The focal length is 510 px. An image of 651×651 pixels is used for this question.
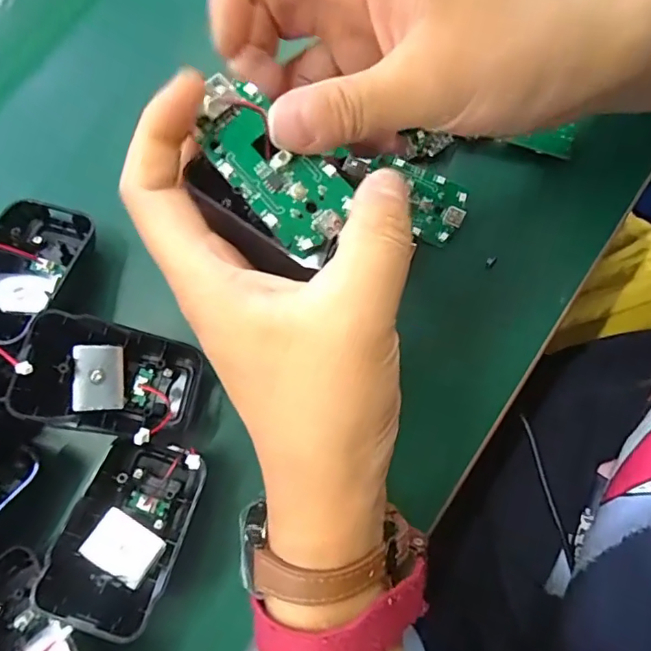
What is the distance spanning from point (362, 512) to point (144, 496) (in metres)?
0.114

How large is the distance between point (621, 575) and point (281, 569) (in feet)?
0.385

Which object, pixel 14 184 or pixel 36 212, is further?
pixel 14 184

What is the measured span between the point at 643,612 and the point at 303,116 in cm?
18.9

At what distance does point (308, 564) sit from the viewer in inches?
6.13

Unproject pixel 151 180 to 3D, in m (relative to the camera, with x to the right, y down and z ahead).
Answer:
(-0.052, -0.044, 0.154)

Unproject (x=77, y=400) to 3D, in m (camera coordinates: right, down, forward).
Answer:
(-0.104, 0.032, 0.216)

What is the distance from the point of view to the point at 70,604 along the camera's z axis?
0.634ft

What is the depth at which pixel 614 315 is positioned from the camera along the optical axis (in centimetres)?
40.3

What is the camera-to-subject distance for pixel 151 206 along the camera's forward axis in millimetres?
152

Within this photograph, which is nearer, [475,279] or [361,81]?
[361,81]

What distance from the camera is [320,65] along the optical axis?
199mm

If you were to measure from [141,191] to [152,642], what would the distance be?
7.36 inches

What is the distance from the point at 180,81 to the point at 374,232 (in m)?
0.074

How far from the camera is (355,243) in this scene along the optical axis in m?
0.147

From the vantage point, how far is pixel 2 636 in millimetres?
209

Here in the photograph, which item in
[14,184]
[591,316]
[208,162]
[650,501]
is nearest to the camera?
[208,162]

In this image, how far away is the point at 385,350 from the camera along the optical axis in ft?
0.464

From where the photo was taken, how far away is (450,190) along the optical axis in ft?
0.830

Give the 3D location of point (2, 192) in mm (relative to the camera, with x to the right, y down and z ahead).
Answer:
(-170, -70, 269)

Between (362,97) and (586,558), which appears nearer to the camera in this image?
(362,97)

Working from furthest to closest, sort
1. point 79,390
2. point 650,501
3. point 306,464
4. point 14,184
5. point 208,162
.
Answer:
1. point 14,184
2. point 79,390
3. point 650,501
4. point 208,162
5. point 306,464

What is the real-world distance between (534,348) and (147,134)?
23.2cm
